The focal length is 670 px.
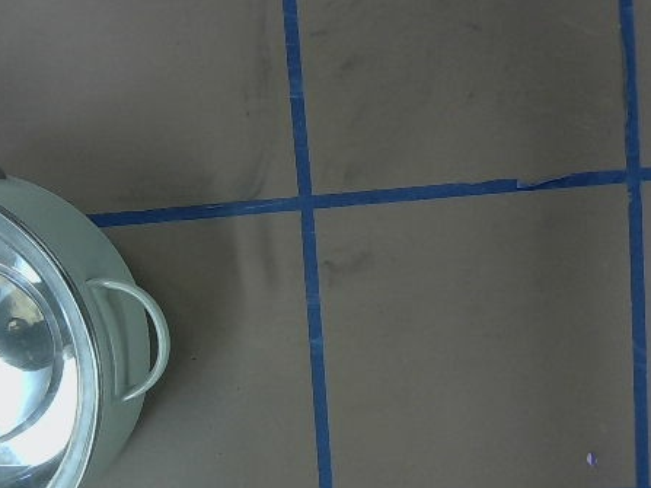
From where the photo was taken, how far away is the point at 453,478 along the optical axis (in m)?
0.508

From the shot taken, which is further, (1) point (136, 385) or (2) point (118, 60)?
(2) point (118, 60)

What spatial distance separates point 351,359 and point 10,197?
260 mm

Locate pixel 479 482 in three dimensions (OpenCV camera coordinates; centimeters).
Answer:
(11.6, 18.0, 50.9)

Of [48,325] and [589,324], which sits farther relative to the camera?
[589,324]

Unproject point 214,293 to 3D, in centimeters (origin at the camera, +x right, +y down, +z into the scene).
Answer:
(-8.2, 3.7, 49.4)

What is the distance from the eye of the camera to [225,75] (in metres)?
0.486

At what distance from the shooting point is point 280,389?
50.0cm

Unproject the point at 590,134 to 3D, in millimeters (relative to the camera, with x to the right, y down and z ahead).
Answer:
(189, -78, 498)

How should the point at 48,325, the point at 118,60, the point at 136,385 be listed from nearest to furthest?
the point at 136,385 → the point at 48,325 → the point at 118,60

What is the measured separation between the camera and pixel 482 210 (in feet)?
1.635

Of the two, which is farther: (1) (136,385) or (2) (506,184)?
(2) (506,184)

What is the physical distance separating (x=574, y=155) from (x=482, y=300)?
0.123m

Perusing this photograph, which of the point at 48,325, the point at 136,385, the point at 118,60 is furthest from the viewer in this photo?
the point at 118,60

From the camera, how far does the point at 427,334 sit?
502 millimetres

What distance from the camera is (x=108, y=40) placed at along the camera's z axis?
482 mm

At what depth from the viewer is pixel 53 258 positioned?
1.171ft

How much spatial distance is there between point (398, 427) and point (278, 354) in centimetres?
10.5

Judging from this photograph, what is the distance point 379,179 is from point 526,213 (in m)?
0.109

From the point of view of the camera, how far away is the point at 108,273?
16.13 inches

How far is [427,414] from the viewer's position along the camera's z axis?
50.5cm

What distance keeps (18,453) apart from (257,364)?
17.5 centimetres

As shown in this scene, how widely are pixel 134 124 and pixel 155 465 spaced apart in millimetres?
256
